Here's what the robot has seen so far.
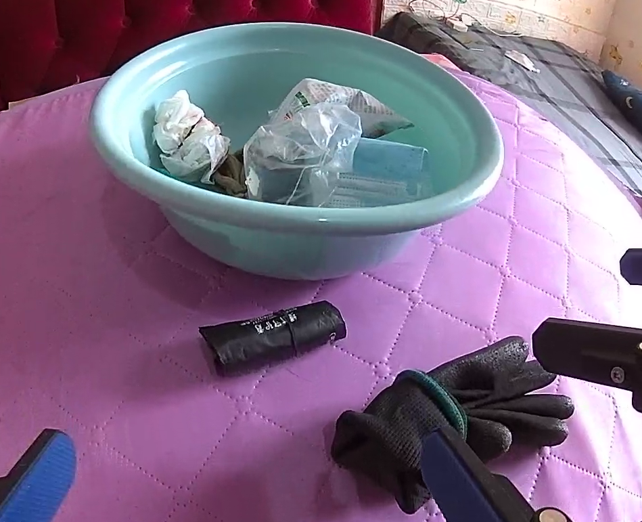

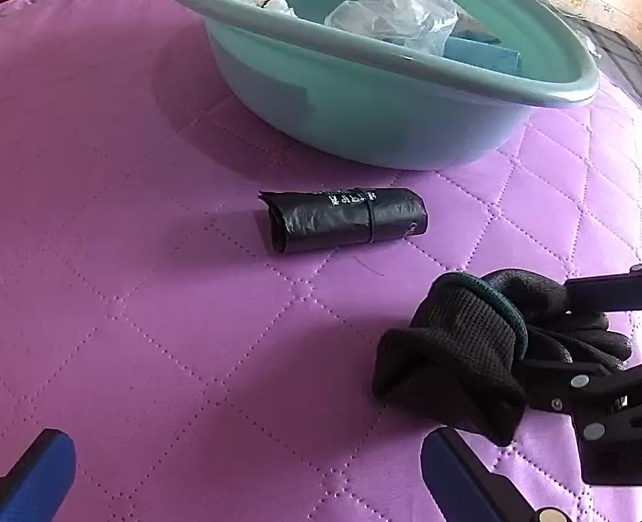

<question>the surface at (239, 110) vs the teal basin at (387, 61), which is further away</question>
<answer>surface at (239, 110)</answer>
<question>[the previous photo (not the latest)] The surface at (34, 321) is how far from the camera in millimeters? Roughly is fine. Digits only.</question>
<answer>221</answer>
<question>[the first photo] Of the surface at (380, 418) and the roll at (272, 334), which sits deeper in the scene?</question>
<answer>roll at (272, 334)</answer>
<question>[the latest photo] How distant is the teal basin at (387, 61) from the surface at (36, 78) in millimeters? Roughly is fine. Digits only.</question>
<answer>272</answer>
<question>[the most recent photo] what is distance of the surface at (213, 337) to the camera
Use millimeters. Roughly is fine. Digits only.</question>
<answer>168</answer>
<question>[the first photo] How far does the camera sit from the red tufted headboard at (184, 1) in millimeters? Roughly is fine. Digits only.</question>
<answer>929</answer>
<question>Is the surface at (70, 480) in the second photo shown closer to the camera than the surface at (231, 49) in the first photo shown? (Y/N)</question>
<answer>Y</answer>
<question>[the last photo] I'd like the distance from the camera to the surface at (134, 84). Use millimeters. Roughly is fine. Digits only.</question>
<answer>251</answer>
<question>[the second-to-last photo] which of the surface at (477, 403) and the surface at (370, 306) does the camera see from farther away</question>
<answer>surface at (370, 306)</answer>
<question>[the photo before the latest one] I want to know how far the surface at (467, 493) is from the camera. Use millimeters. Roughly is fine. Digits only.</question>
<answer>84</answer>
